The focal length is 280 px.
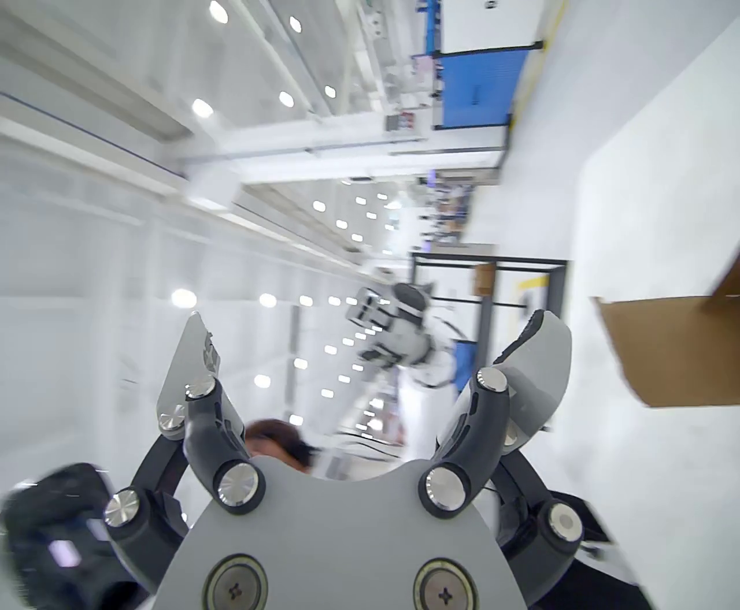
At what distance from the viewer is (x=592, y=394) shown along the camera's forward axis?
405 millimetres

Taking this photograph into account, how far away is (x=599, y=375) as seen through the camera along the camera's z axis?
0.392m

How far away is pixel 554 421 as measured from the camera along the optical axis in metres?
0.521

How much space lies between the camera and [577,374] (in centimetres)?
45.8

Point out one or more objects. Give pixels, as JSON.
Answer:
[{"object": "carton", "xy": [670, 346]}]

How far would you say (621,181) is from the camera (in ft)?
1.192

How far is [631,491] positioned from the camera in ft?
0.951

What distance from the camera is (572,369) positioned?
476 mm

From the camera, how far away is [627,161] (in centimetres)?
34.9
